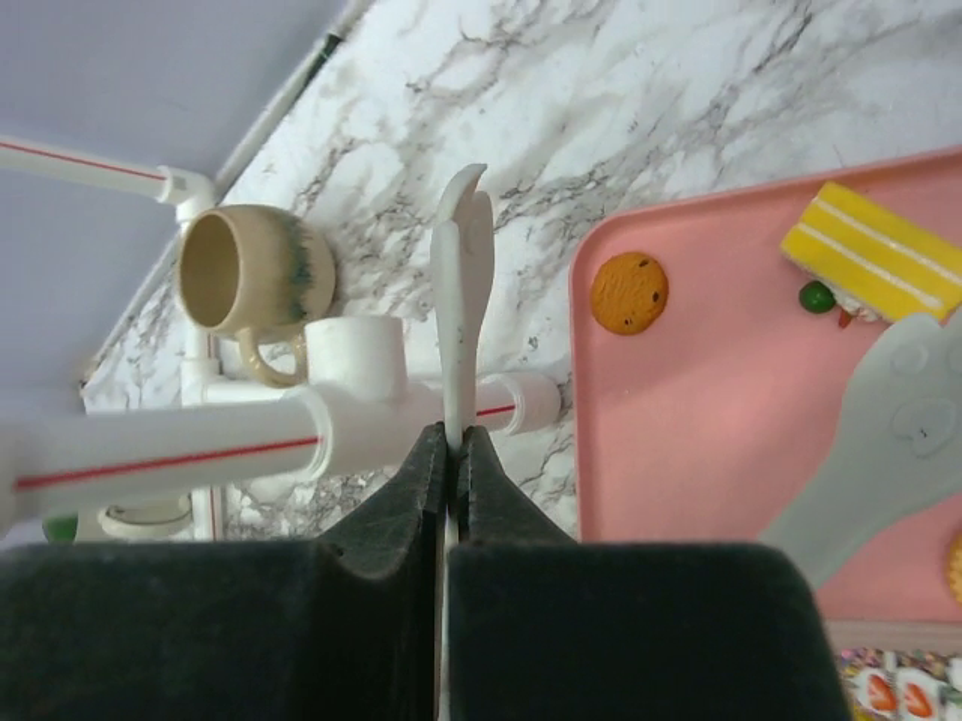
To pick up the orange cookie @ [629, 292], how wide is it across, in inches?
Close to 1.7 in.
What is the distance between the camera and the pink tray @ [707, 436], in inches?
That's 11.4 in.
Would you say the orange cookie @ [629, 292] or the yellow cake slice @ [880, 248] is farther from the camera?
It's the orange cookie.
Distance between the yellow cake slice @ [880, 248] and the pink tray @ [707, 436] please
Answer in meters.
Approximately 0.112 m.
